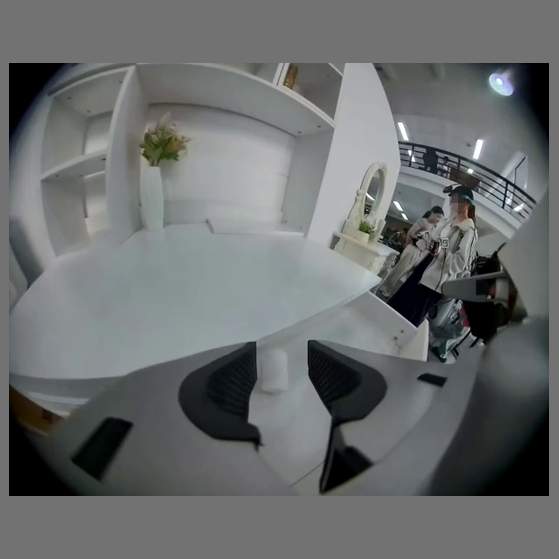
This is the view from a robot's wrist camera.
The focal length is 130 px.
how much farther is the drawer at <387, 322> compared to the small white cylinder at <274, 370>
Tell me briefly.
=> 14.3 cm, approximately.
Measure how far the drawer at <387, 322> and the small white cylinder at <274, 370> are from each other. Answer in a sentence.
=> It's about 36.7 cm.
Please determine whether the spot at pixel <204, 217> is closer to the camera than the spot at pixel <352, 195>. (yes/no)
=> yes
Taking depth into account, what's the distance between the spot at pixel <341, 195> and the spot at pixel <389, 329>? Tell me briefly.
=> Close to 99.4 cm.
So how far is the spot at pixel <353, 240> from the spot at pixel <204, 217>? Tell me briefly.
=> Estimated: 102.6 cm.
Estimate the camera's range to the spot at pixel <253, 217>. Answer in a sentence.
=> The spot at pixel <253, 217> sits about 63.0 cm away.
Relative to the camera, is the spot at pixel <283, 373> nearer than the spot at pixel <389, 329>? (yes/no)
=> yes
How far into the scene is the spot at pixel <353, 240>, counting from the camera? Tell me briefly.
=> 95.0 cm from the camera.
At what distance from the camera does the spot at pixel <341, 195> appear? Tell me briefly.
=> Roughly 86.8 cm.
